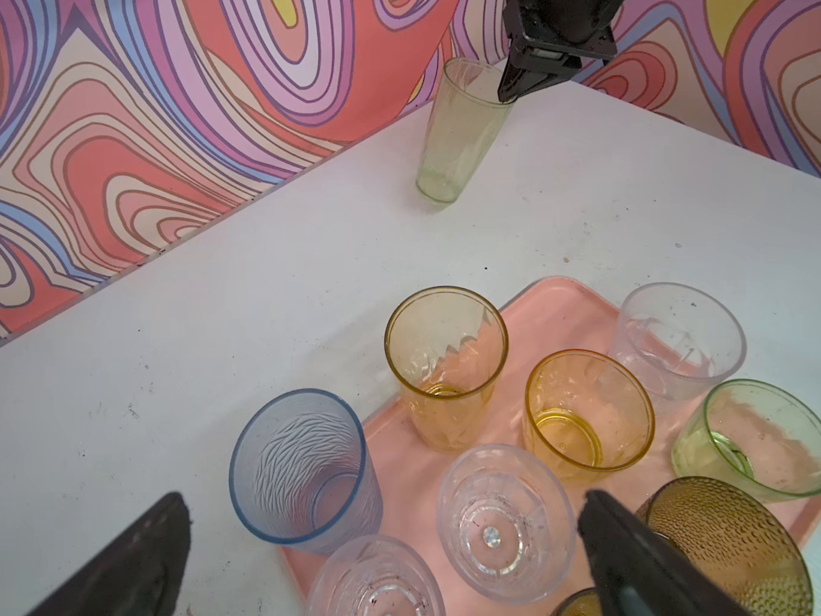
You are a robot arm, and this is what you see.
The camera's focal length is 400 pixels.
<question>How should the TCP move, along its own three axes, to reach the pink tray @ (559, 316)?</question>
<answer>right by 18.6 centimetres, down by 13.0 centimetres, forward by 30.7 centimetres</answer>
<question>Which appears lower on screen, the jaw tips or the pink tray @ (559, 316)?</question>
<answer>the jaw tips</answer>
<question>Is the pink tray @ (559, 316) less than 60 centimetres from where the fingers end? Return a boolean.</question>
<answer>true</answer>
